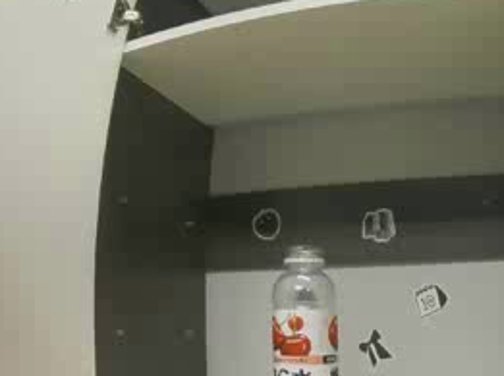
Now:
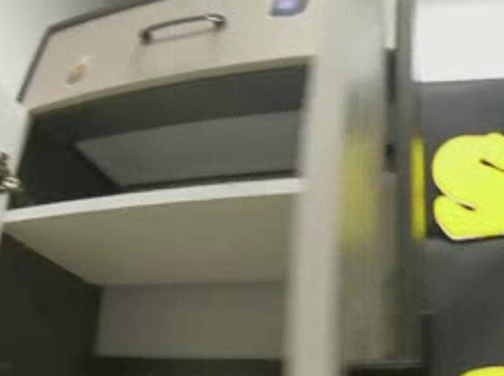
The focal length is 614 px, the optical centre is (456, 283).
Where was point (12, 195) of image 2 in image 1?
[132, 26]
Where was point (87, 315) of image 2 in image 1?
[201, 156]
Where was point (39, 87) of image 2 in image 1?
out of view
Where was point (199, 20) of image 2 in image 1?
out of view
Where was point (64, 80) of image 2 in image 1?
out of view
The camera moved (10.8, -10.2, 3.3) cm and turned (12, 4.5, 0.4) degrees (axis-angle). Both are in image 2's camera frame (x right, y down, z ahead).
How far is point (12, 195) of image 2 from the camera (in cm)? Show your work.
Same point in image 1: (132, 26)
Lens distortion: too large to triangulate
Depth by eye ≈ 65.9 cm
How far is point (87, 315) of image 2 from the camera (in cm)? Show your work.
Same point in image 1: (201, 156)
Lens distortion: too large to triangulate
Depth by eye ≈ 85.2 cm
